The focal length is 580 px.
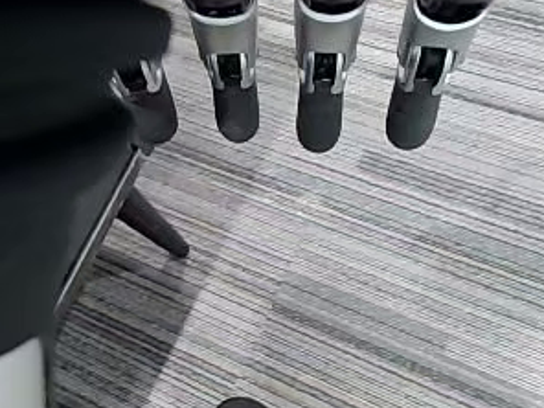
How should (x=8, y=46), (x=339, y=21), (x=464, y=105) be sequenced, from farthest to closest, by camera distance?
1. (x=464, y=105)
2. (x=339, y=21)
3. (x=8, y=46)

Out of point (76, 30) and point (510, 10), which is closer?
point (76, 30)

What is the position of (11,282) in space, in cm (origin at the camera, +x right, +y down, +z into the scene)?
(-2.9, 0.9, 6.5)

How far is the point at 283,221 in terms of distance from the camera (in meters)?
0.684

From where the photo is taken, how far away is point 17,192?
0.201 feet

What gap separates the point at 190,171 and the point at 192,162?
0.013 m

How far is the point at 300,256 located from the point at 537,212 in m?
0.259

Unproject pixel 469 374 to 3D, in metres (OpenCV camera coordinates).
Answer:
(0.200, 0.172, 0.568)

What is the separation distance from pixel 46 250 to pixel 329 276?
0.587 metres

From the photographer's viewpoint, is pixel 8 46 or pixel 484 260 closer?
pixel 8 46

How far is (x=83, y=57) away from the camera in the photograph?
0.061 metres

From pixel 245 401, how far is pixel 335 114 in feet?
1.566

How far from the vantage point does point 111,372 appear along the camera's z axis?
2.141 ft

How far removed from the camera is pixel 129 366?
651 mm

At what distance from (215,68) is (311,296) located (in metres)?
0.483

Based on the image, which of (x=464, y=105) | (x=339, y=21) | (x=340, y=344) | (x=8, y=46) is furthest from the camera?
(x=464, y=105)

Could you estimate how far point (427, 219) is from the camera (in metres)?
0.646

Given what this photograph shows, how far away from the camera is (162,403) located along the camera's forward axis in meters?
0.625

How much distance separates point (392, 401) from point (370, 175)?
26.0cm

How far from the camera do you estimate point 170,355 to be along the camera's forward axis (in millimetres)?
646

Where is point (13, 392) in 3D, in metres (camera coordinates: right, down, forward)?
(-0.031, 0.023, 0.068)

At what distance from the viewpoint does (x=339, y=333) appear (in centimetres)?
61.3

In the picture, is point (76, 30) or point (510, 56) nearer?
point (76, 30)
